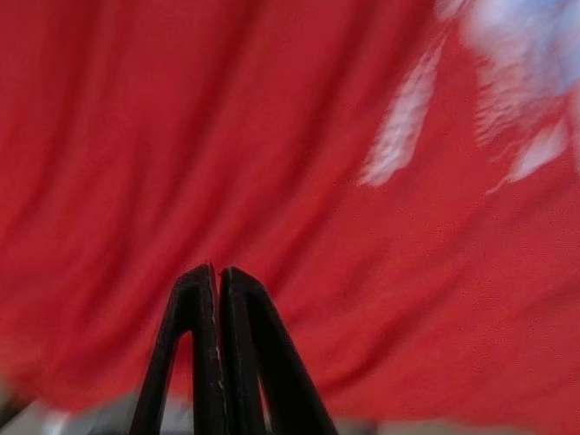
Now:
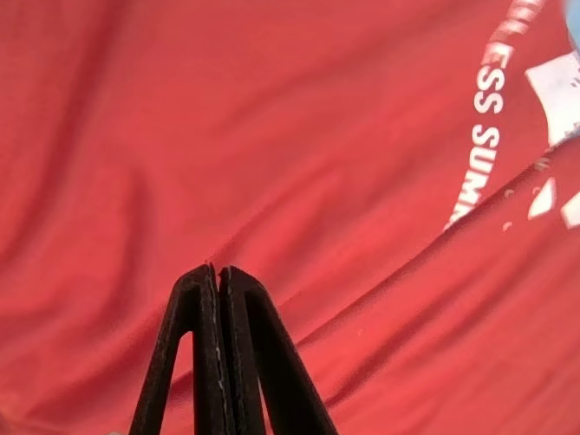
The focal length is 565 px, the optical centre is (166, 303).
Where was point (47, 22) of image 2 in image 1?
out of view
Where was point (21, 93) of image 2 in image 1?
[34, 45]
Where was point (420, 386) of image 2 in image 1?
[472, 342]
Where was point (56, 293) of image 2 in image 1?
[78, 237]
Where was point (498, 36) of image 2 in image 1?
out of view
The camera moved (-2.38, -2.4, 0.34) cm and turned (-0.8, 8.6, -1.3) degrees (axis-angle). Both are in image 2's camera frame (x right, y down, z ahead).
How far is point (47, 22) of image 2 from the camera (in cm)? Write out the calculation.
Match in image 1: out of view, so can't triangulate
Estimated depth ≈ 16.8 cm
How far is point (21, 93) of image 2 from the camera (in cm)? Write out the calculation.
Match in image 1: (34, 45)
Lens distortion: small
Without the rotation = (34, 45) rotated by (0.8, -8.6, 1.3) degrees = (-54, 19)
Parallax in x = -54 - 21 = -75 px
Pixels from centre = -54 - 166 = -220 px
Depth = (focal length * move right - pixels from centre * move ahead) / parallax = (565 * (-2.38) - (-220) * 0.34) / (-75) = (-1344.7 - (-74.8)) / (-75) = -1269.9 / (-75) = 16.9 cm
